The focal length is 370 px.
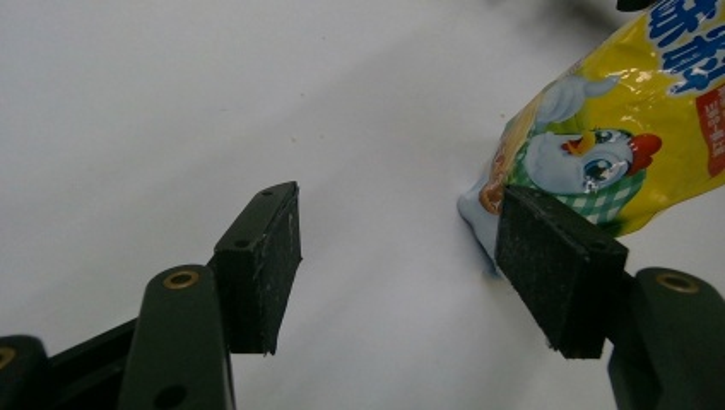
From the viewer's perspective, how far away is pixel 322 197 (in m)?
0.204

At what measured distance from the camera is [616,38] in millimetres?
155

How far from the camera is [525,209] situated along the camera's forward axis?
0.306 ft

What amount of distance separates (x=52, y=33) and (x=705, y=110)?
0.319m

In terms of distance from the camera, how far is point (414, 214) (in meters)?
0.213

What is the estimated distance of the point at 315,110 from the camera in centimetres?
23.1

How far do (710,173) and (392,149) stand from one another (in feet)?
0.482

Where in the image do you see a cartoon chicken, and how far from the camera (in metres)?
[589, 158], 0.151 metres

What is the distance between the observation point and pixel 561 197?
6.20 inches

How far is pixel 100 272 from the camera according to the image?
0.163m

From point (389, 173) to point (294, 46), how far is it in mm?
112

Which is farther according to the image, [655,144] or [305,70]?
[305,70]

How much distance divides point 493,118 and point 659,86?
4.99 inches

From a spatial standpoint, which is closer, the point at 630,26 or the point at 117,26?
the point at 630,26

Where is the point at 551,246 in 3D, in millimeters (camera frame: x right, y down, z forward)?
(42, 9, 82)

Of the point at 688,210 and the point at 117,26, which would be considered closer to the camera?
the point at 117,26

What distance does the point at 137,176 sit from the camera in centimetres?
18.7

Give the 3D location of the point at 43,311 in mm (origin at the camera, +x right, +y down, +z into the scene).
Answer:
(-132, 44, 152)
